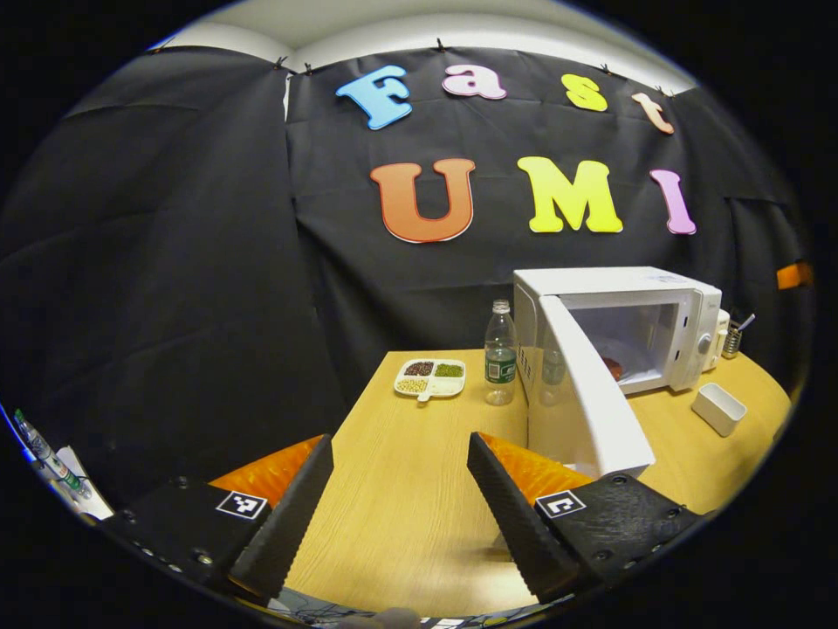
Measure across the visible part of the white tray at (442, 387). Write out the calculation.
Physical size ≈ 15.2 cm
Edges: (394, 379), (465, 379)
Size in the image = 465 − 394 = 71 px
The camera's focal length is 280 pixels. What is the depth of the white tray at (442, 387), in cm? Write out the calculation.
Depth = focal length × physical size / size in the image = 280 × 15.2 / 71 = 59.9 cm
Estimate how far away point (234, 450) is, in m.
0.56
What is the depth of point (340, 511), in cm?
27.2
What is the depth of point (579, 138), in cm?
60.2
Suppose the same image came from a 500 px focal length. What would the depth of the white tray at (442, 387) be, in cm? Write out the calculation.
Depth = focal length × physical size / size in the image = 500 × 15.2 / 71 = 107.0 cm
